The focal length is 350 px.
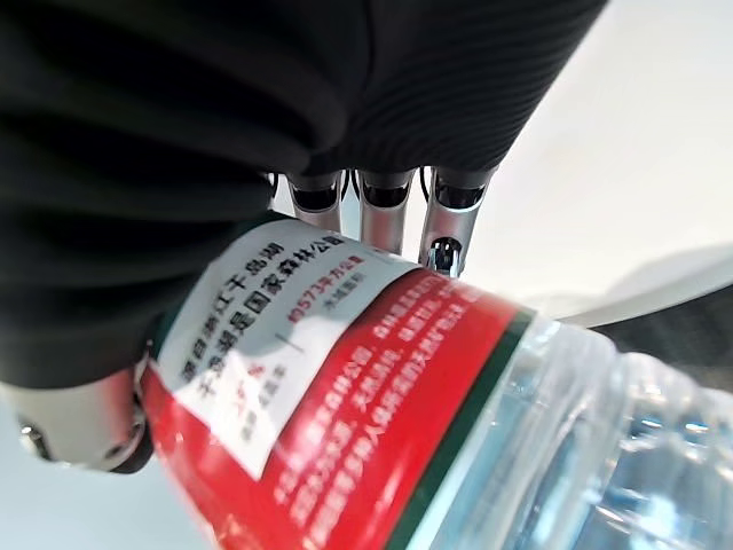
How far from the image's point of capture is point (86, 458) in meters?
0.08

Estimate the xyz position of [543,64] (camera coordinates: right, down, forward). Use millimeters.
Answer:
(29, -35, 53)

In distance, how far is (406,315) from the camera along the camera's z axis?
0.233ft

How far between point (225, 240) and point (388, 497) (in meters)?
0.05

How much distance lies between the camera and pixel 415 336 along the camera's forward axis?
0.223 feet

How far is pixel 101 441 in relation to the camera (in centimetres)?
7.7

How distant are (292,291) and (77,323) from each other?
0.04 metres

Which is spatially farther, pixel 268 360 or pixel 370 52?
pixel 268 360

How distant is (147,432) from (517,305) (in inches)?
3.70

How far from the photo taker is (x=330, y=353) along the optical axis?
0.07 metres

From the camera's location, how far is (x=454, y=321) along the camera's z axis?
0.229ft

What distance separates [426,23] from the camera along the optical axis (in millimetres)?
45

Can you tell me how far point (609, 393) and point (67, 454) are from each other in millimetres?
113

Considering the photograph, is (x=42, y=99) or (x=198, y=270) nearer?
(x=42, y=99)

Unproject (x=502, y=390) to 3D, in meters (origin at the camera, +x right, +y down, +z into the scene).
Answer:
(0.027, 0.019, 0.063)

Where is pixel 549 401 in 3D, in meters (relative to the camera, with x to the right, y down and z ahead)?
(0.035, 0.021, 0.063)

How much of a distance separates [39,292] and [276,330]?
0.04 meters

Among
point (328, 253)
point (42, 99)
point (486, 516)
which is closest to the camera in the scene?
point (42, 99)

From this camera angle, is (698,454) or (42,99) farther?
(698,454)

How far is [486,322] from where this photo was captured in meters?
0.07

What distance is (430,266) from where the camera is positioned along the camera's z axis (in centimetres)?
13.4

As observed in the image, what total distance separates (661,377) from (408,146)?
68 mm

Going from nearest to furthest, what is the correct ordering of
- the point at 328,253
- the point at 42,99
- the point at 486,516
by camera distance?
the point at 42,99 < the point at 486,516 < the point at 328,253
